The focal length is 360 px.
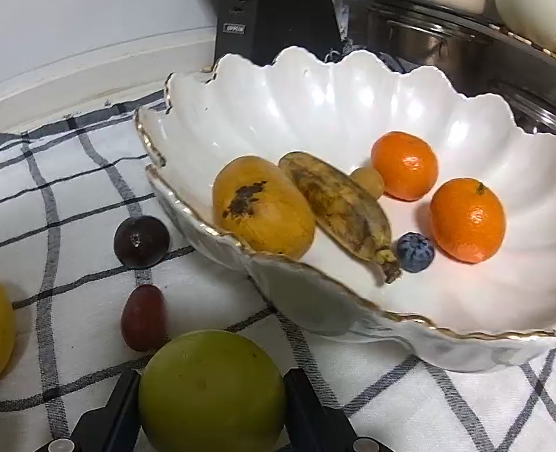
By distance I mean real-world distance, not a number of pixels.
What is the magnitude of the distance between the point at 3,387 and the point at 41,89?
1.223 ft

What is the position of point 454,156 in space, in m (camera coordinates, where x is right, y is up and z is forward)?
(0.147, 0.061, 0.270)

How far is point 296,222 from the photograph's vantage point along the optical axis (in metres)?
0.14

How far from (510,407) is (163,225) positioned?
0.20 metres

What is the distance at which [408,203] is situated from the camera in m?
0.22

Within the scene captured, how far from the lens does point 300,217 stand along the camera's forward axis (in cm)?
13.8

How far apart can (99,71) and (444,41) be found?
0.45 meters

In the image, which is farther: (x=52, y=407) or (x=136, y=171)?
(x=136, y=171)

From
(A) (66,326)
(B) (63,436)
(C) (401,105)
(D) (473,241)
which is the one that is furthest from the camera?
(C) (401,105)

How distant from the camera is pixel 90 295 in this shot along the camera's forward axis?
0.16 metres

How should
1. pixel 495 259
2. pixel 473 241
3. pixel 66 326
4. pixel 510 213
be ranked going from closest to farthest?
1. pixel 66 326
2. pixel 473 241
3. pixel 495 259
4. pixel 510 213

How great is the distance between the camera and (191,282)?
17.3 cm

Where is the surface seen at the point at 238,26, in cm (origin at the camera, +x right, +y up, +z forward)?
(-3.7, 24.4, 39.0)

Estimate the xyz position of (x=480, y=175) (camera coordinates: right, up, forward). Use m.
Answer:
(0.162, 0.045, 0.254)

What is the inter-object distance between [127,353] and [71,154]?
0.21 meters

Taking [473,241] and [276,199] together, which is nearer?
[276,199]

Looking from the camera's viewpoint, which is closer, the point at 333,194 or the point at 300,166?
the point at 333,194

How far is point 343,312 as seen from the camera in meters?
0.09

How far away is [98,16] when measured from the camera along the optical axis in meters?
0.36

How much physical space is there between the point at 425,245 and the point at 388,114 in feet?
0.52

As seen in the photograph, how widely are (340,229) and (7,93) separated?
1.345ft

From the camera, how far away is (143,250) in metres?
0.17

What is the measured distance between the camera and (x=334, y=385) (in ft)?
0.44
